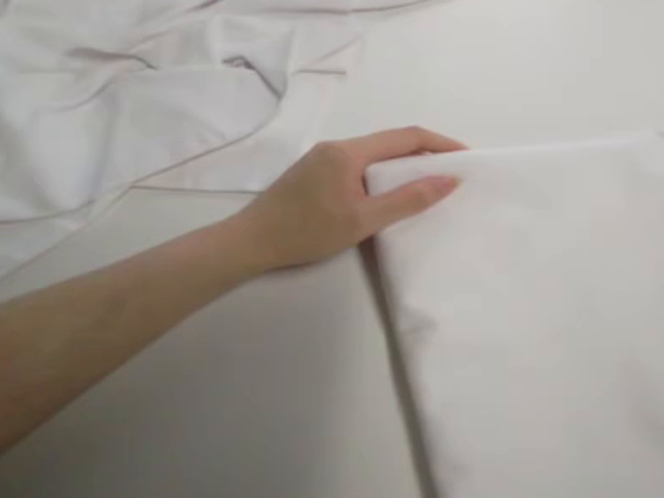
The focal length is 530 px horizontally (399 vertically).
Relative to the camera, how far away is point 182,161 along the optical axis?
332mm

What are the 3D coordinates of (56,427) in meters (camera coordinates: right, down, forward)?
(-0.114, 0.093, 0.277)

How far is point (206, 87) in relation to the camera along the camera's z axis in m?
0.348

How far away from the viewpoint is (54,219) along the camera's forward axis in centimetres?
32.5

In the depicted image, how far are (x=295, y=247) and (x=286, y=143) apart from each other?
126 mm

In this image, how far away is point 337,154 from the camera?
253 millimetres

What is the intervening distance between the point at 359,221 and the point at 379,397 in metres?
0.101

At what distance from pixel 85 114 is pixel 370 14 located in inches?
9.46

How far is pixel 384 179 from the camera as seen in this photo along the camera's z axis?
26.9 cm

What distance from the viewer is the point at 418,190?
0.256 metres

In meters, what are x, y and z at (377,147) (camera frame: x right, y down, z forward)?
(0.022, -0.066, 0.260)

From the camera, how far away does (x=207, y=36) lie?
1.179ft

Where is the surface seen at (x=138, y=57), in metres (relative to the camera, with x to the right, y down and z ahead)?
(-0.141, -0.179, 0.362)

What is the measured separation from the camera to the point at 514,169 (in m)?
0.273

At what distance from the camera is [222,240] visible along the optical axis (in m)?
0.254
